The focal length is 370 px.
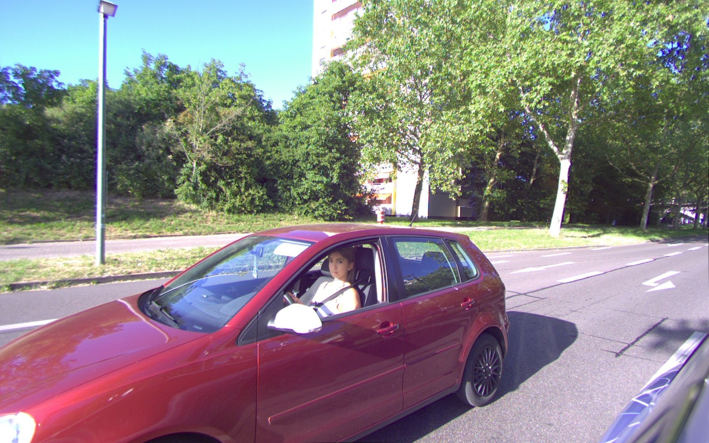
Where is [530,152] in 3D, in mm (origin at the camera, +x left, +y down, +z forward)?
(-19813, -6877, 40262)

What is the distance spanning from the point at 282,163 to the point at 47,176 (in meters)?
11.4

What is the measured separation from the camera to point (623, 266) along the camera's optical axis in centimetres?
1172

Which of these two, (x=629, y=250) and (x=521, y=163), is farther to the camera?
(x=521, y=163)

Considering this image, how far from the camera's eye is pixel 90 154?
60.0 ft

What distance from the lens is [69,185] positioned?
1799cm

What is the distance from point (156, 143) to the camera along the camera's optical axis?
1946 cm

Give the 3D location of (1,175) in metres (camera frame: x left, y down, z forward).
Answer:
(15.79, -1.82, 16.64)

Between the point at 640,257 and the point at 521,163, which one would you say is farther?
the point at 521,163

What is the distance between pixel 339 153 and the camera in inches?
1068

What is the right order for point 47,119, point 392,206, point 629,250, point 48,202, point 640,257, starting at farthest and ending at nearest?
point 392,206
point 47,119
point 629,250
point 48,202
point 640,257

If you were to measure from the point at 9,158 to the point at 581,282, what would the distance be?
2326 cm

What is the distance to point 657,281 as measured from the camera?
9054mm

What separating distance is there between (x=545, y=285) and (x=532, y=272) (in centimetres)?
212

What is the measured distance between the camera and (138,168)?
61.7 feet

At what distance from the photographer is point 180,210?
59.7 ft

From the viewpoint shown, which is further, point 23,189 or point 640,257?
point 23,189

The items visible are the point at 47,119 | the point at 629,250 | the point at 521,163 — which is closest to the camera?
the point at 629,250

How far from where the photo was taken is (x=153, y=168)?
19111mm

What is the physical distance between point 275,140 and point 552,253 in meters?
16.4

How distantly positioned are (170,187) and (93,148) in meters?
3.93

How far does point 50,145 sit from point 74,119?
2.85 metres

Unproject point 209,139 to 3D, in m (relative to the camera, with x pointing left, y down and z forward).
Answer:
(7.25, -3.88, 18.96)
